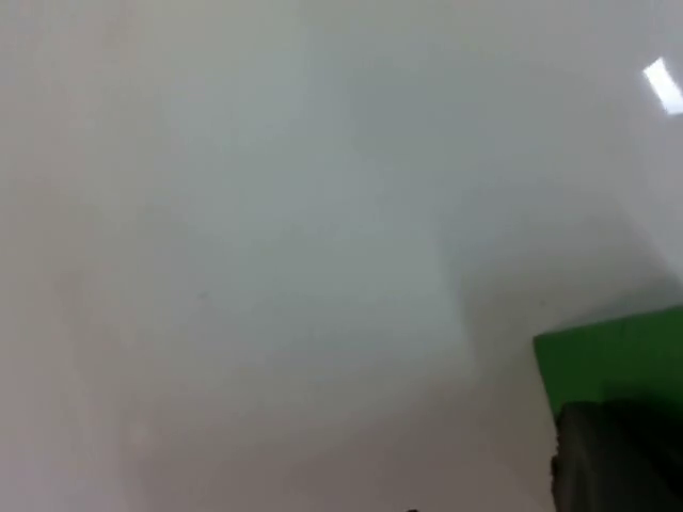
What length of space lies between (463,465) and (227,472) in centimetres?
5.1

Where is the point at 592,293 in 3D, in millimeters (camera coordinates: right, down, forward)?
(61, 6, 163)

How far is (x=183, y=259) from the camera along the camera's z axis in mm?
139

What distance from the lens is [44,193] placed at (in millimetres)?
135

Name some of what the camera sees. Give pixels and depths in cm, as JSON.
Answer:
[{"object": "green cube", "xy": [614, 357], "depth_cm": 12.3}]

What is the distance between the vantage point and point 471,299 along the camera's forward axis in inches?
6.07

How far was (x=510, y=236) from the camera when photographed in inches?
6.32

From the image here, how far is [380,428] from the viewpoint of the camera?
0.464 feet

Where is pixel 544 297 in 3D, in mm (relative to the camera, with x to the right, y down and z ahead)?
(48, 7, 159)

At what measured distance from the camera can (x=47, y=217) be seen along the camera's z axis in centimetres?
13.4

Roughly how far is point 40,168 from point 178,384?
2.08 inches

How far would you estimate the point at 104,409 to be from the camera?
128 millimetres

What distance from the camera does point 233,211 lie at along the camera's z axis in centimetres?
14.4

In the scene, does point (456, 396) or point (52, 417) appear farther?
point (456, 396)

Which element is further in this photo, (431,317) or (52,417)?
(431,317)

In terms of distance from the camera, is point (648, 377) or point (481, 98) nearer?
point (648, 377)

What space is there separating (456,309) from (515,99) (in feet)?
0.193
